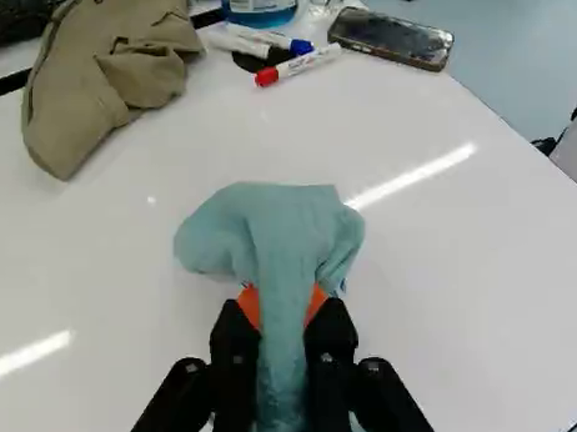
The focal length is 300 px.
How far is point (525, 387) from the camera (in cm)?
22.6
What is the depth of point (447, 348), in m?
0.240
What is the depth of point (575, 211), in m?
0.295
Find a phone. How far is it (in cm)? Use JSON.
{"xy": [397, 40], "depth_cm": 39.5}
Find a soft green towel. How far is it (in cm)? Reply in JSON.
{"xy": [277, 237], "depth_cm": 14.0}
